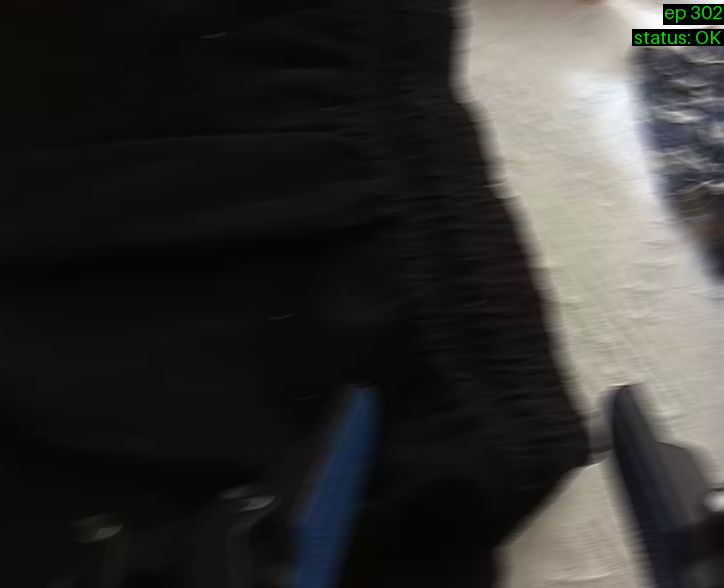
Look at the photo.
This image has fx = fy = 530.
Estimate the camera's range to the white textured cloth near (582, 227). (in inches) 7.8in
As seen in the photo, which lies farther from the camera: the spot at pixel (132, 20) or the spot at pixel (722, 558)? The spot at pixel (132, 20)
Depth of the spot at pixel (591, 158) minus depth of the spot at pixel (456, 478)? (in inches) 4.2in
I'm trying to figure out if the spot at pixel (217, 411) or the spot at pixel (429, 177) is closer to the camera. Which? The spot at pixel (217, 411)
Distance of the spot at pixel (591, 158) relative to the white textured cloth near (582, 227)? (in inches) 1.8in
